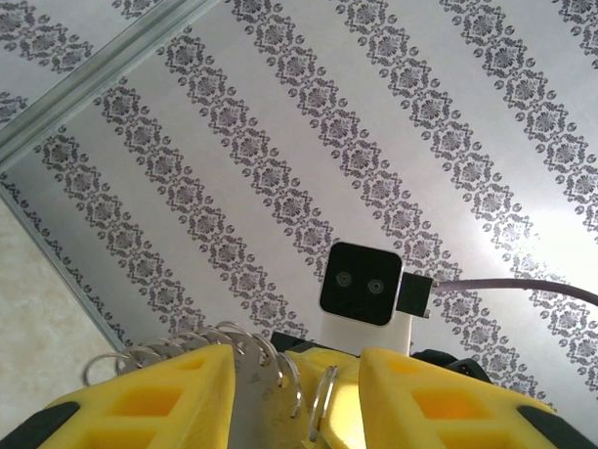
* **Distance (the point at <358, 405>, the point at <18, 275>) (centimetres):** 54.3
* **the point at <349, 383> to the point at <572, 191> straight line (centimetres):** 64.9
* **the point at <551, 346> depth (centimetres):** 64.6
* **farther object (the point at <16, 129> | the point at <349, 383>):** point at <16, 129>
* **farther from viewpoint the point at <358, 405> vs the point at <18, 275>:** point at <18, 275>
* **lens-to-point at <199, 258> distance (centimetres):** 65.0
